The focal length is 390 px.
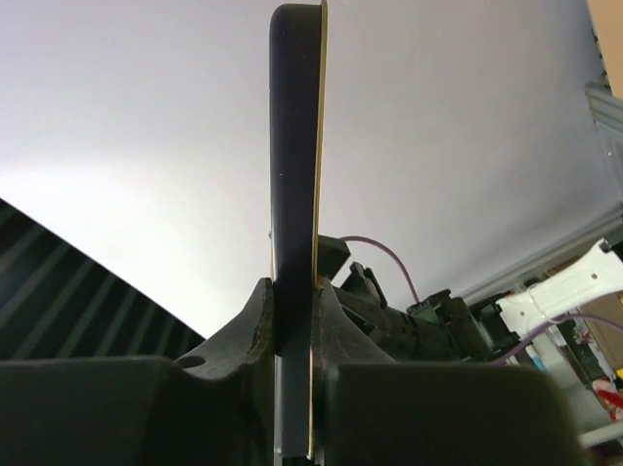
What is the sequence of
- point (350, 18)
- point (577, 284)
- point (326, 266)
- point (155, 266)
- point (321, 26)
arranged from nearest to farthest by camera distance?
point (321, 26), point (326, 266), point (577, 284), point (350, 18), point (155, 266)

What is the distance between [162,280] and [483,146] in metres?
0.675

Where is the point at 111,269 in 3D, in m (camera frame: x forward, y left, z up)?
(0.785, 0.407, -0.074)

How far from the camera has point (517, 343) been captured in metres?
0.555

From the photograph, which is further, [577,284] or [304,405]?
[577,284]

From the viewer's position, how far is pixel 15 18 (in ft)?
1.703

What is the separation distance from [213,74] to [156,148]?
0.158 metres

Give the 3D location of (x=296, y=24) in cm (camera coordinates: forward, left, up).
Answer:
(10.1, 0.4, 5.5)

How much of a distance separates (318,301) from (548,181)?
2.461ft

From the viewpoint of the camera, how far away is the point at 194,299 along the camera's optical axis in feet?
2.770

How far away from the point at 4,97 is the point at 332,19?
0.500 m

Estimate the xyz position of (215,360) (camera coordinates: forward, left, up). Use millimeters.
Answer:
(73, 18, -24)

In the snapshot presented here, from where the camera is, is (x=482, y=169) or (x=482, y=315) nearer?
(x=482, y=315)

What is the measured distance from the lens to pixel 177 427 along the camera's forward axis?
0.105 ft

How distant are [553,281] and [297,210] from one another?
0.528m

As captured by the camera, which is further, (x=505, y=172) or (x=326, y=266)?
(x=505, y=172)

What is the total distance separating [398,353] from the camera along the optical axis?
1.131 feet

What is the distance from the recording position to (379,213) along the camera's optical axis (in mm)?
734

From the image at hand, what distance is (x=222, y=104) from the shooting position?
0.600 metres

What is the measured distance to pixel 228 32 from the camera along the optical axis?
542mm

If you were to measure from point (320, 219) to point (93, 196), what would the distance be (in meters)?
0.409

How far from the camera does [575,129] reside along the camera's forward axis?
0.656m

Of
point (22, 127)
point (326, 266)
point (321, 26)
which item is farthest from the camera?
point (22, 127)
